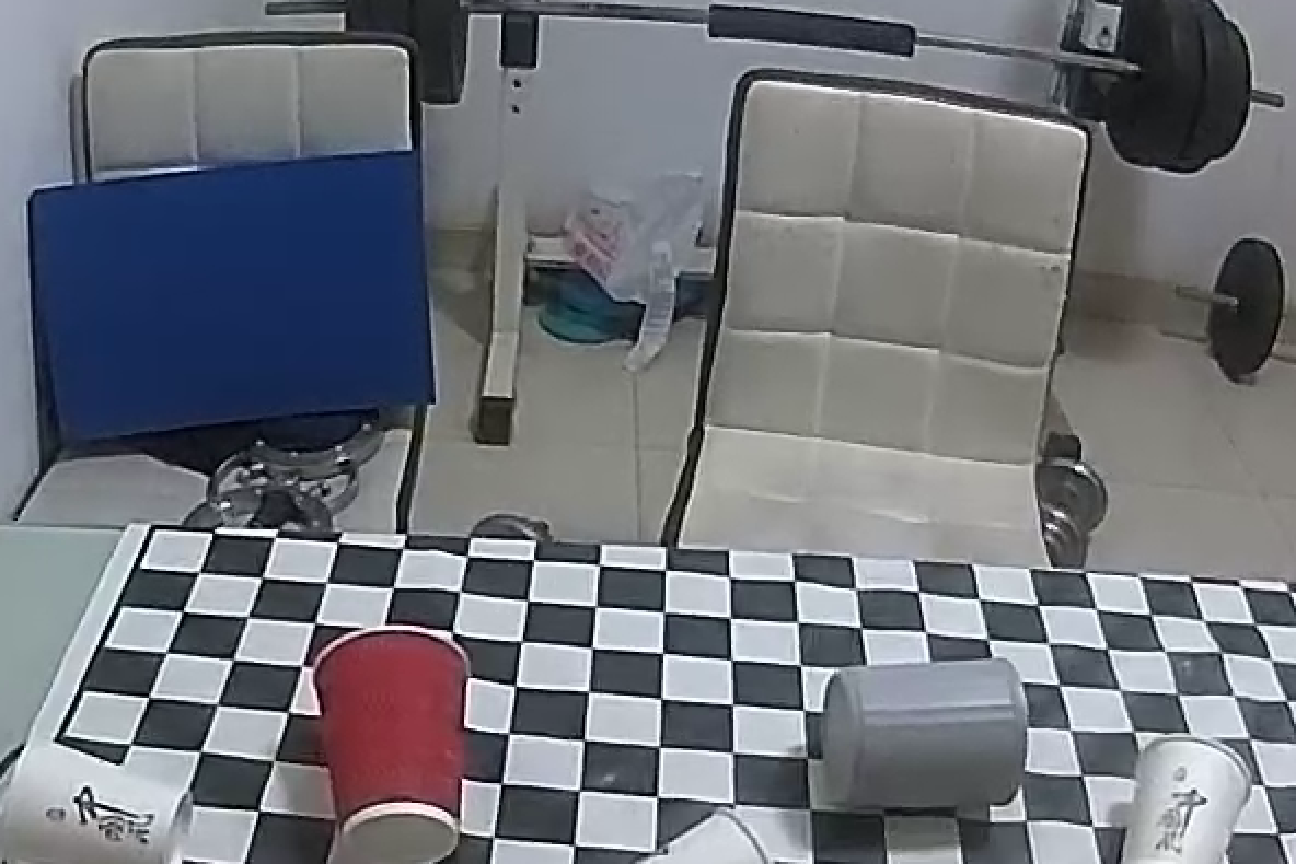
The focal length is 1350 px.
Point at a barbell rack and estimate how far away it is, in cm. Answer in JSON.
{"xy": [519, 18], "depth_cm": 206.4}
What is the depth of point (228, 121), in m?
1.479
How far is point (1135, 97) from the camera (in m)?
1.972
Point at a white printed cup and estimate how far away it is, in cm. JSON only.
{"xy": [1183, 825], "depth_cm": 64.7}
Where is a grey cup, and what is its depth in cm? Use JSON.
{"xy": [927, 738], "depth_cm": 69.2}
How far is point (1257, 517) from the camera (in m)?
2.087
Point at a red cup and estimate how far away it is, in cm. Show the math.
Location: (390, 749)
Opposite edges: (318, 755), (465, 755)
Apparent size = 465 − 318 = 147 px
Physical size ≈ 7.7 cm
Depth = focal length × physical size / apparent size = 1350 × 7.7 / 147 = 70.7 cm
